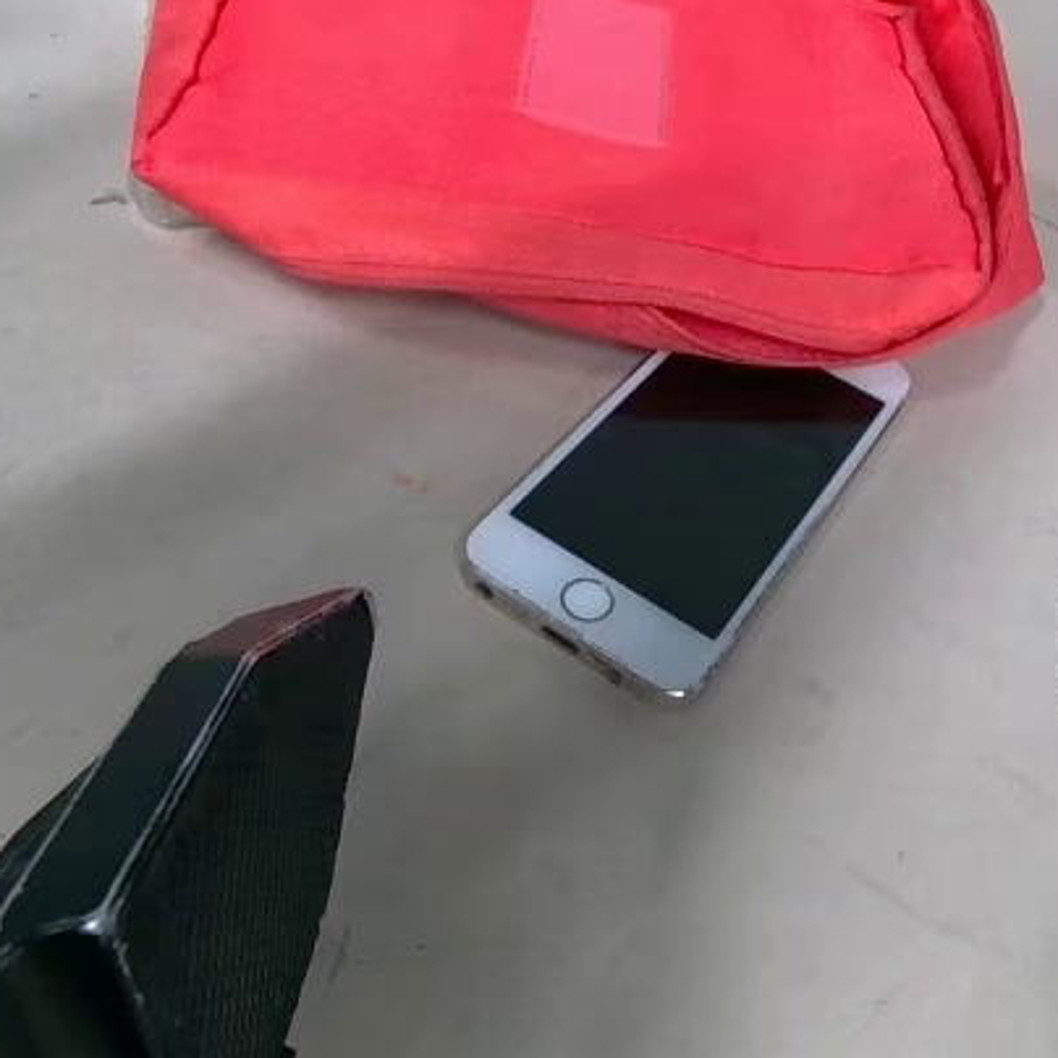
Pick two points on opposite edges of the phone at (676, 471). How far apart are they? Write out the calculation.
Physical size ≈ 5.5 cm
Edge pixels: (592, 411), (795, 556)
Size in the image = √((795 − 592)² + (556 − 411)²) = 249 px
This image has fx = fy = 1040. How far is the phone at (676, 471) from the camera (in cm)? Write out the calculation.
Distance = focal length × physical size / size in the image = 1040 × 5.5 / 249 = 23.0 cm
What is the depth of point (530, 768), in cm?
18.0
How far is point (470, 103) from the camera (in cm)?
25.9
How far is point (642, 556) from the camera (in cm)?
20.8
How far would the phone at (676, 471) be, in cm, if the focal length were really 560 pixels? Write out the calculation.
Distance = focal length × physical size / size in the image = 560 × 5.5 / 249 = 12.4 cm
